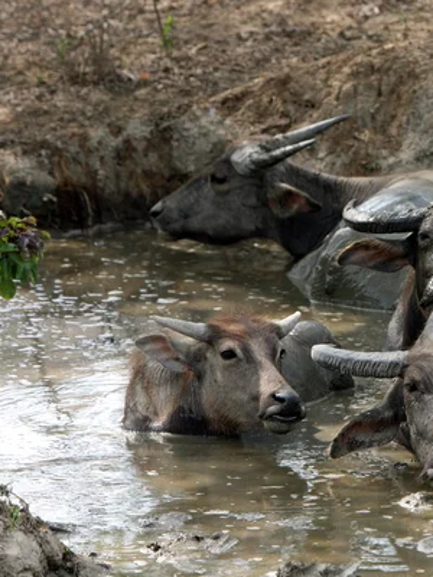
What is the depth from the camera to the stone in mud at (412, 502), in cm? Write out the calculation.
Edge pixels: (397, 504), (431, 496)
Real size across the view ~ 16.1 cm
Apparent size = sqrt((431 - 397)**2 + (504 - 496)**2) = 35 px
Focal length ~ 3390 px
Distance from the camera = focal length * real size / apparent size = 3390 * 16.1 / 35 = 1559.4 cm
